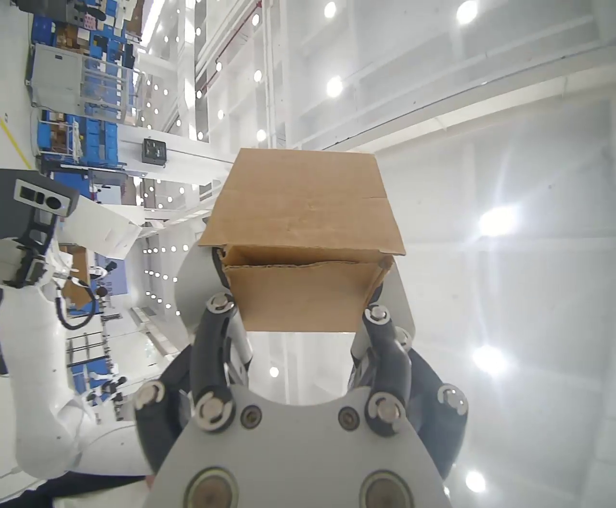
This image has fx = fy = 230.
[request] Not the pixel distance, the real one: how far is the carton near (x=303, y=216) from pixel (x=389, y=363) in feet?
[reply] 0.2 ft
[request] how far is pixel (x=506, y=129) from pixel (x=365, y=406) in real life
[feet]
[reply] 19.6 ft
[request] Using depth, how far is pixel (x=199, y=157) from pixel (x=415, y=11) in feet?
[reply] 19.7 ft
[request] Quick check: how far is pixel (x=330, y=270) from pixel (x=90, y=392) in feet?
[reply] 23.6 ft
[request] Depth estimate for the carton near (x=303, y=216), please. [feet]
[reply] 0.3 ft
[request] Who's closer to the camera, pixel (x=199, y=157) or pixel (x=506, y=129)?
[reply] Pixel (x=506, y=129)
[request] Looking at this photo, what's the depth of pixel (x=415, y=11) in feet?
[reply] 13.2 ft
